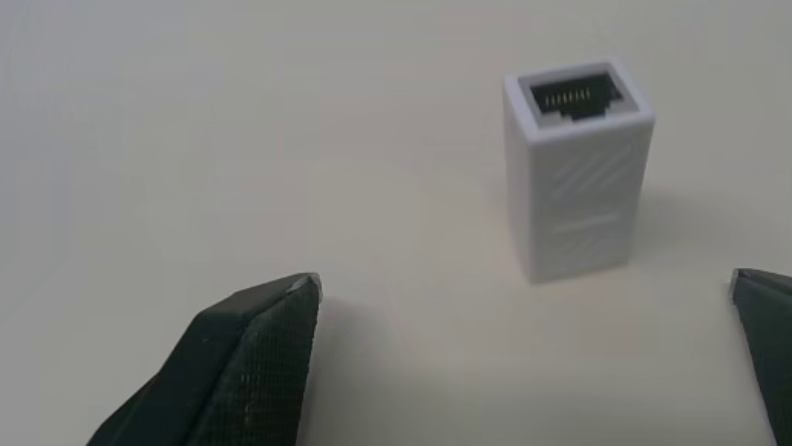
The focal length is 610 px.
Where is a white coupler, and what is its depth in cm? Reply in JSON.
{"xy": [582, 166], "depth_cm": 10.0}
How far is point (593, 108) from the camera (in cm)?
10.2
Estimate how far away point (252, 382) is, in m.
0.071
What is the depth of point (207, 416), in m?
0.061
